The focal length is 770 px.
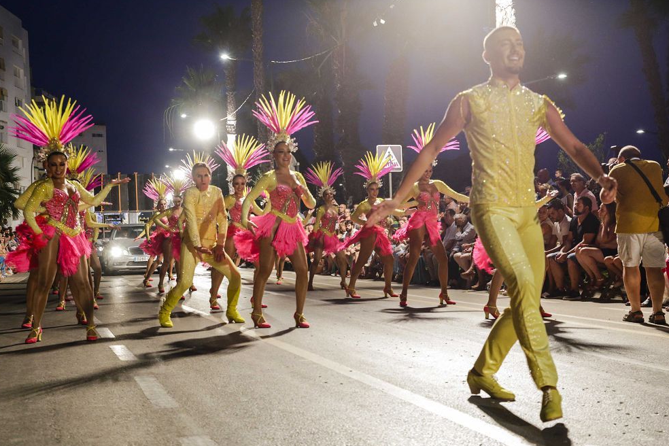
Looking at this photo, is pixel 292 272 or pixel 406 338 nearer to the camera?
pixel 406 338

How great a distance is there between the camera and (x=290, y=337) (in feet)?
29.2

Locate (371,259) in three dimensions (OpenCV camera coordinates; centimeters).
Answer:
(102, 100, 2117)

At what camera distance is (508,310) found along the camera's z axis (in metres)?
5.21

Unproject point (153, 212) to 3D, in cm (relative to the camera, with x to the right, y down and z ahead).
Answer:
(-411, -24, 1754)

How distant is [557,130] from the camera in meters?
5.22

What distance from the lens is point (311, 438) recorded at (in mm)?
4483

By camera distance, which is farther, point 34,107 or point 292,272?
point 292,272

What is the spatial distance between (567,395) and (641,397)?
1.62ft

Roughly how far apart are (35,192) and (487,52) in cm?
579

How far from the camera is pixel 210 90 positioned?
55.6 meters

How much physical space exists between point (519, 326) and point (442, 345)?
10.5ft

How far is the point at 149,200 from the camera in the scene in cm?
5833

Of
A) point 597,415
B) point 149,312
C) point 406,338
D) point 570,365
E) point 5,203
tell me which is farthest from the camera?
point 5,203

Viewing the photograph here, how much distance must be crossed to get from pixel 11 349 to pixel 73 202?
6.02 ft

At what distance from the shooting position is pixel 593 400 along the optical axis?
207 inches

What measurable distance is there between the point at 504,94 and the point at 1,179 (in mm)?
30138

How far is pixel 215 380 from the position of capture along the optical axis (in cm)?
636

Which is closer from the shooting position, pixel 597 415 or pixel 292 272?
pixel 597 415

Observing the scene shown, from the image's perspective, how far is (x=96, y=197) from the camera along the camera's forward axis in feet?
31.2

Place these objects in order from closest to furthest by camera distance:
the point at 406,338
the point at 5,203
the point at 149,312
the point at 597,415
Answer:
the point at 597,415
the point at 406,338
the point at 149,312
the point at 5,203

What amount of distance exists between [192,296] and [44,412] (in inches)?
406

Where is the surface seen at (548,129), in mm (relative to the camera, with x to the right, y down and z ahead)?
(1467, -642, 5267)
